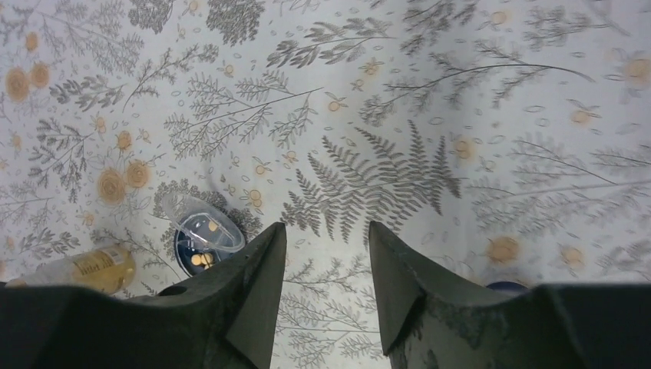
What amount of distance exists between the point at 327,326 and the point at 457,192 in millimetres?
163

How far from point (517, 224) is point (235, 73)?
26.7 cm

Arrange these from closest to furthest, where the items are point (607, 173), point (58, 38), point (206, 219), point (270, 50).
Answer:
point (607, 173)
point (270, 50)
point (206, 219)
point (58, 38)

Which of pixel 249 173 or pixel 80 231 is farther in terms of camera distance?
pixel 80 231

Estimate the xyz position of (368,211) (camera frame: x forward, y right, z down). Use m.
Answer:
(0.277, 0.033, 0.019)

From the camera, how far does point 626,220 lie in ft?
0.73

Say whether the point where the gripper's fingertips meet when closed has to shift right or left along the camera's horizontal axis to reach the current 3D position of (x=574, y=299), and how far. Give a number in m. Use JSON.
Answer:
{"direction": "right", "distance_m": 0.026}

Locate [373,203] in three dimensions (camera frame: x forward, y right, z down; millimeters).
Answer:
(275, 37, 12)

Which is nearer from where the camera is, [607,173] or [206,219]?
[607,173]

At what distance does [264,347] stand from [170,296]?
1.82 inches

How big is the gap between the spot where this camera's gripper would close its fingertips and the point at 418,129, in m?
0.15

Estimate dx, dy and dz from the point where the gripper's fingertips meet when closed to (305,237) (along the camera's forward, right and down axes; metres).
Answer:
(0.147, -0.019, 0.026)

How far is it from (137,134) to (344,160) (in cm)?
22.4

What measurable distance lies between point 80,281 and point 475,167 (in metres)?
0.36

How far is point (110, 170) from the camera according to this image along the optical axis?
359 millimetres

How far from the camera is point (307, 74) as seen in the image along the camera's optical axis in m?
0.28

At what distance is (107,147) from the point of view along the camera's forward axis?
357mm

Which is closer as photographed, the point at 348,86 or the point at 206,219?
the point at 348,86

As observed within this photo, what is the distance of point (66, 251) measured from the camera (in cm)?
39.2

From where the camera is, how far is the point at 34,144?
39.1 cm

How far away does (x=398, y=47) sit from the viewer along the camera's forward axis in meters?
0.26

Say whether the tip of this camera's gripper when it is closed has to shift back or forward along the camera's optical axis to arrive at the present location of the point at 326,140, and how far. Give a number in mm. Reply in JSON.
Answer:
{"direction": "forward", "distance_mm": 133}

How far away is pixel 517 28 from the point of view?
0.764 ft

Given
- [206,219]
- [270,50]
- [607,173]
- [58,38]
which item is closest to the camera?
[607,173]

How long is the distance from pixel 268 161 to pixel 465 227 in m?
0.17

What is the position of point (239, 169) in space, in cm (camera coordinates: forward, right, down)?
(31.0, -8.3, -1.8)

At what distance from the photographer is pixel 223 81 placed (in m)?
0.31
